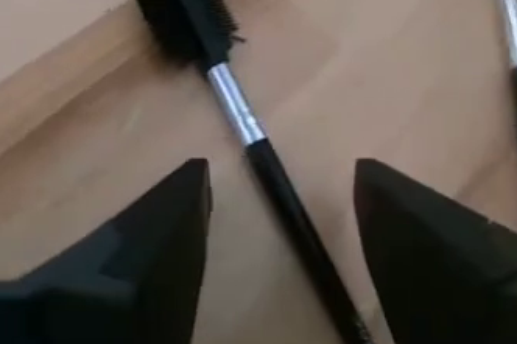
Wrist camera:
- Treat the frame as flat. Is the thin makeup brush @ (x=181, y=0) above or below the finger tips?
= above
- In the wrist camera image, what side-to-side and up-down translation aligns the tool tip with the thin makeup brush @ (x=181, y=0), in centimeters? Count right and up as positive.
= [-2, 4]
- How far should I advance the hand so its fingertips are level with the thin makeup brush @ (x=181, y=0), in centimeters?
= 2
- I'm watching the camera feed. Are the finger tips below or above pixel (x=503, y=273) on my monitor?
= above
